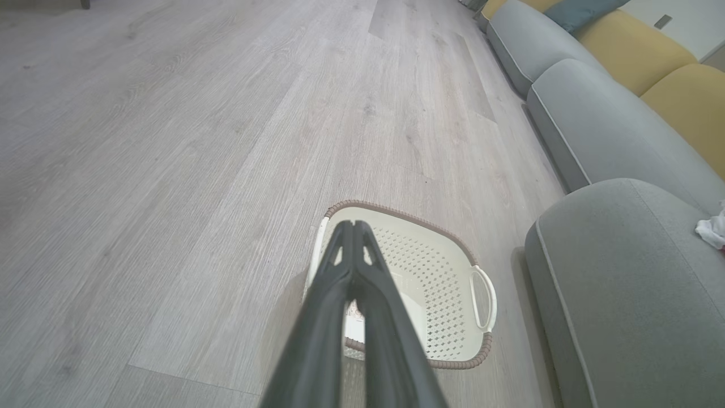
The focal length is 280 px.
Q: Can you tell how far the surface at column 195, row 345 is from the camera? Roughly is fine.
A: 0.4 m
Q: Tell which is farther away: the surface at column 373, row 60 or the surface at column 436, row 144.
A: the surface at column 373, row 60
Q: The surface at column 506, row 51 — depth? Roughly is fine.
A: 2.0 m
Q: distance the surface at column 373, row 60 and the surface at column 129, row 347
Roughly is fine.
A: 1.3 m
